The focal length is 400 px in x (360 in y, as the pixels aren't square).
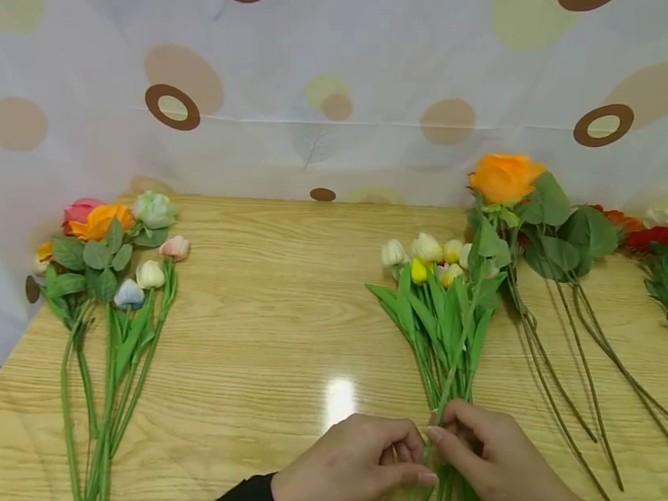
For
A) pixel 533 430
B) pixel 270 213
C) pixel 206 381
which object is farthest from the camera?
pixel 270 213

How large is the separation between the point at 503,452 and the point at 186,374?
378 mm

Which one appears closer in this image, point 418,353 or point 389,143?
point 418,353

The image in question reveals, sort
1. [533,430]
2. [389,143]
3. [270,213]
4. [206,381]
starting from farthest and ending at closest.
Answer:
[270,213] > [389,143] > [206,381] > [533,430]

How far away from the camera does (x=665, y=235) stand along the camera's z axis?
52.0 centimetres

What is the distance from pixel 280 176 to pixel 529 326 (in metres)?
0.438

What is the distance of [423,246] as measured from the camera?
1.629 ft

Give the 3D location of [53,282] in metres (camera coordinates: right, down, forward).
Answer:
(-0.379, 0.047, 0.576)

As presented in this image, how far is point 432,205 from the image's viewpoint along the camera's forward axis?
2.169ft

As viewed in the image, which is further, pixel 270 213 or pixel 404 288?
pixel 270 213

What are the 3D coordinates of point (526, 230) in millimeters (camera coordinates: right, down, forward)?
(278, -32, 547)

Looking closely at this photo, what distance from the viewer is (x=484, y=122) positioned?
1.695 ft

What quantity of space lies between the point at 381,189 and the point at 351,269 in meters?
0.160

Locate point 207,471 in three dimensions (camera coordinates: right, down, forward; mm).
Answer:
(-134, 263, 444)

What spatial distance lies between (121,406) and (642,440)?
598 mm

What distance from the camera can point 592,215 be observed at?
0.554 meters

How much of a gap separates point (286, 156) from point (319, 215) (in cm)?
12.6

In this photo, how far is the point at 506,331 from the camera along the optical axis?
521 millimetres

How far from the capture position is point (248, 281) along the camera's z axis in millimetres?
599

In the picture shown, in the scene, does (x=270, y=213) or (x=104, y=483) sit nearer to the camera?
(x=104, y=483)

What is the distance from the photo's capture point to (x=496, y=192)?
0.377 meters

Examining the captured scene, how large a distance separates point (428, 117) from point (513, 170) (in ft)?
0.648

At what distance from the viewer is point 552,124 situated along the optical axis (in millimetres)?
511
